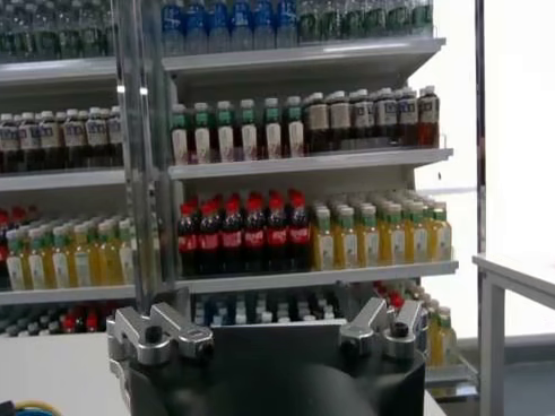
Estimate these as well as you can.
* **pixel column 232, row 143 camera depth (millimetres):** 1160
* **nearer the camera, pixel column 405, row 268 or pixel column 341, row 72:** pixel column 405, row 268
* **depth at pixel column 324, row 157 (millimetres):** 1162
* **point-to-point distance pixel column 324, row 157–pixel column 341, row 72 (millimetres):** 394
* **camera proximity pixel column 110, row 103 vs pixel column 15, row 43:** pixel column 15, row 43
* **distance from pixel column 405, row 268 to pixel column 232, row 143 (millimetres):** 656
